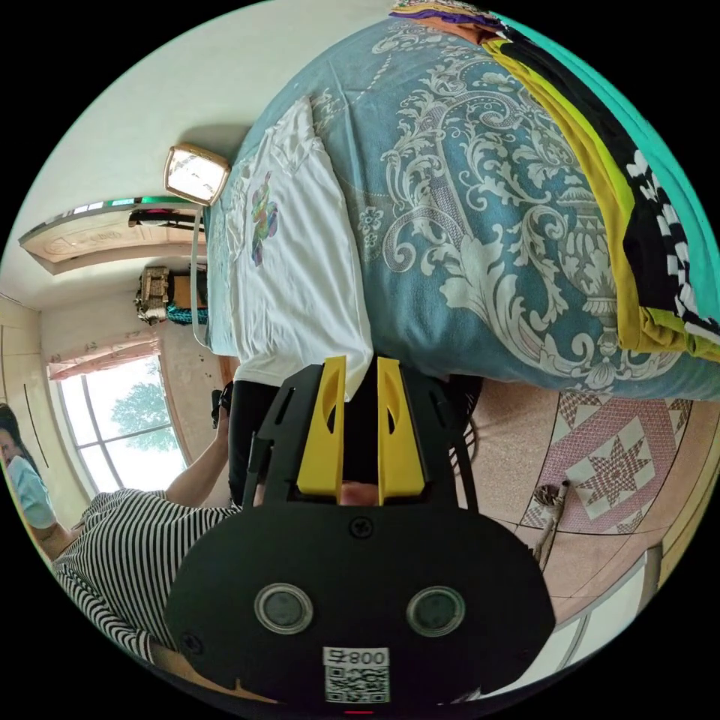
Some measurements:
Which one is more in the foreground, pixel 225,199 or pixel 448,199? pixel 448,199
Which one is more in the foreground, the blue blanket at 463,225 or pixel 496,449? the blue blanket at 463,225
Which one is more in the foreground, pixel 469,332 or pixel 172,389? pixel 469,332
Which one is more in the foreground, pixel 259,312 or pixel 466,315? pixel 466,315
